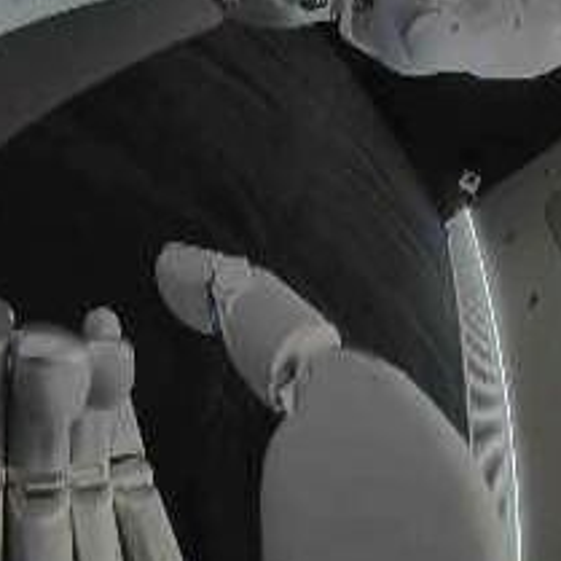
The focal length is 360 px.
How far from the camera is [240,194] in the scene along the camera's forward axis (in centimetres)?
115.1

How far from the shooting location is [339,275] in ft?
4.669

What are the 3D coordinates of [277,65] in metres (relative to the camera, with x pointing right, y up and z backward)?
(0.019, 0.846, -1.726)

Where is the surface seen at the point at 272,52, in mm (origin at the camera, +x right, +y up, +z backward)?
(-3, 921, -1752)

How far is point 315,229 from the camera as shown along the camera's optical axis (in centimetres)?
140.1

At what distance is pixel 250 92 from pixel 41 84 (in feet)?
4.074

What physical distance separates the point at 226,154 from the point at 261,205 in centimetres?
17.5

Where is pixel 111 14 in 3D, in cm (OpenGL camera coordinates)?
(-15.9, 23.3, -32.5)

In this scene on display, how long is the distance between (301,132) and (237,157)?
50.9cm

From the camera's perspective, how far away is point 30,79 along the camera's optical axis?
10.40 inches

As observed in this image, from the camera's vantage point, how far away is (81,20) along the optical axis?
28.1 centimetres

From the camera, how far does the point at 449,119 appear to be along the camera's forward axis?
271.9 centimetres

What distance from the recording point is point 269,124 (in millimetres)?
1445

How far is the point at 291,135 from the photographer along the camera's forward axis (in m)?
1.537

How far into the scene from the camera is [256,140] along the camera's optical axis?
1328mm
